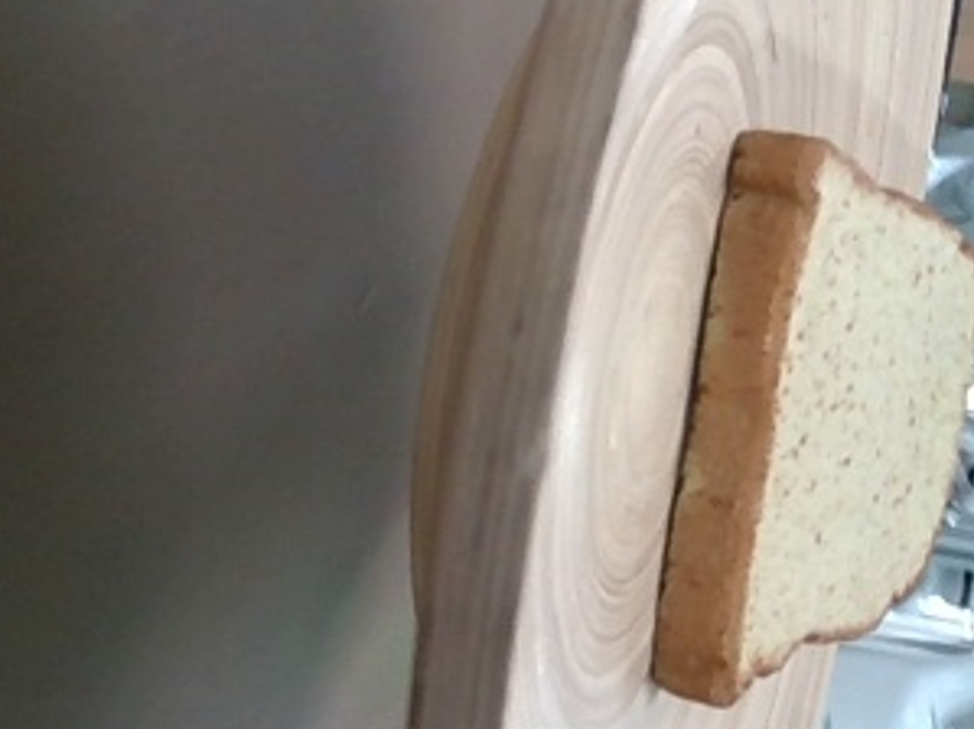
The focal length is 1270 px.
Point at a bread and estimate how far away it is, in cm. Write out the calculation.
Location: (835, 362)
Opposite edges: (785, 660), (866, 178)
Size in pixels = sqrt((866 - 785)^2 + (660 - 178)^2) = 489 px
True size ≈ 10.4 cm
Distance from the camera = focal length * true size / size in pixels = 1270 * 10.4 / 489 = 27.0 cm
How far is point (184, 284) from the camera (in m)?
0.291
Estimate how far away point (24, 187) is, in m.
0.232
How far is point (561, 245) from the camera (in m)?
0.107
